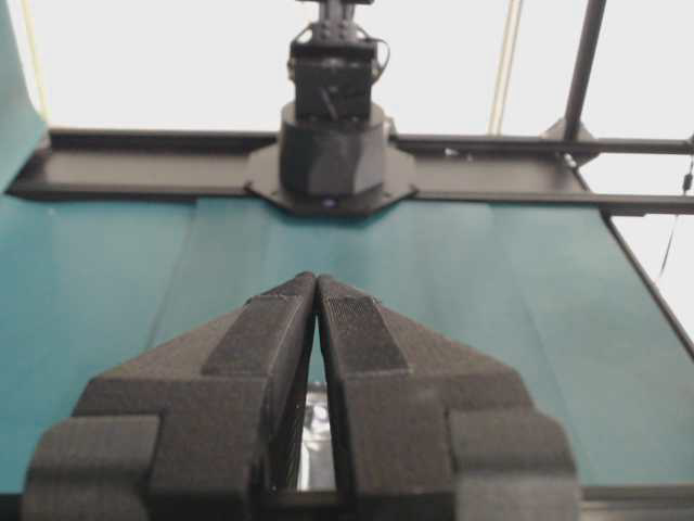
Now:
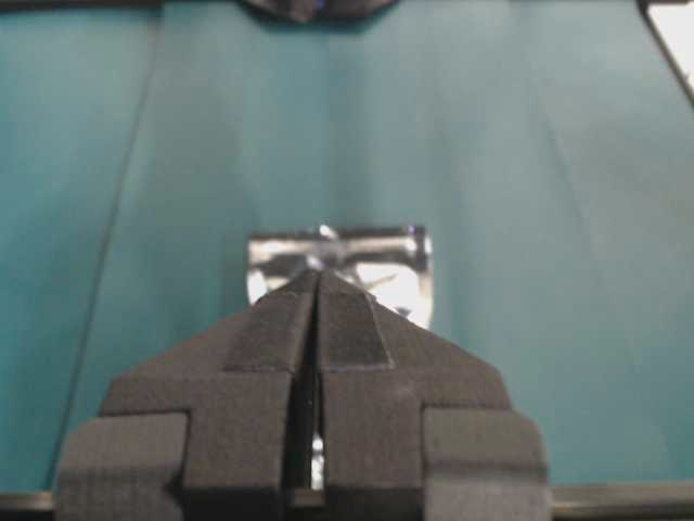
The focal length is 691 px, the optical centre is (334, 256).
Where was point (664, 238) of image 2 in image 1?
[631, 398]
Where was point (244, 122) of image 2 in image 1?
[261, 291]
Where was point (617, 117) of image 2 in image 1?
[586, 301]
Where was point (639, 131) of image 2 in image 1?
[605, 313]
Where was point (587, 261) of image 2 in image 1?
[562, 415]
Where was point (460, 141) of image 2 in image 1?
[448, 314]
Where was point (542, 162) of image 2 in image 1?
[521, 333]
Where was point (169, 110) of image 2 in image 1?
[197, 279]
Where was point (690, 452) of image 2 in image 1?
out of view
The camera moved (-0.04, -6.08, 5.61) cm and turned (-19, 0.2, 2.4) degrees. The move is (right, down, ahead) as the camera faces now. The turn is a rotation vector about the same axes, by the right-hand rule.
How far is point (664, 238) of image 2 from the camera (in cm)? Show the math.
Same point in image 1: (631, 398)
Lens distortion: small
Without the rotation = (631, 398) rotated by (19, -0.2, -2.4) degrees = (626, 154)
Disparity in y = 154 - 238 = -84 px
Pixels from centre = 154 - 256 = -102 px
Depth = (focal length × move down - pixels from centre × move ahead) / disparity = (691 × (-6.08) - (-102) × 5.61) / (-84) = (-4201.28 - (-572.22)) / (-84) = -3629.06 / (-84) = 43.2 cm
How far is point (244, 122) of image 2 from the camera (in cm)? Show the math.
Same point in image 1: (261, 291)
Lens distortion: small
Without the rotation = (261, 291) rotated by (19, -0.2, -2.4) degrees = (252, 60)
Disparity in y = 60 - 122 = -62 px
Pixels from centre = 60 - 256 = -196 px
Depth = (focal length × move down - pixels from centre × move ahead) / disparity = (691 × (-6.08) - (-196) × 5.61) / (-62) = (-4201.28 - (-1099.56)) / (-62) = -3101.72 / (-62) = 50.0 cm
